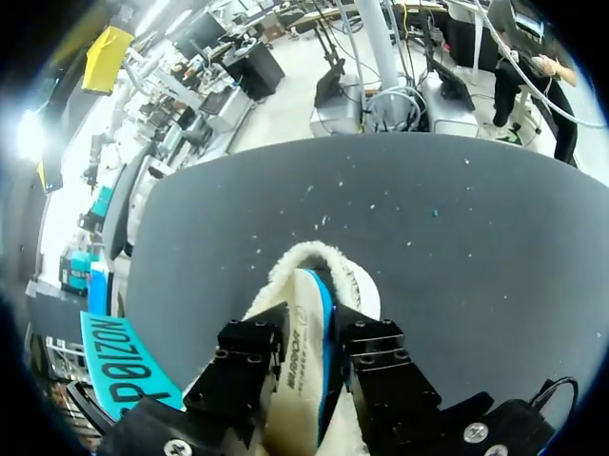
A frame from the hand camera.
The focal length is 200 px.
Estimate the distance from the camera to the point at [230, 166]. Report lengths in millimetres. Digits only.
267
how far between the point at [344, 254] and the point at [313, 178]
Report lengths in millimetres. Digits only.
84
Is the point at [350, 217] at less than 300mm from the camera?
yes
dist the point at [350, 217] to the point at [245, 334] in millimetres? Digits only.
126
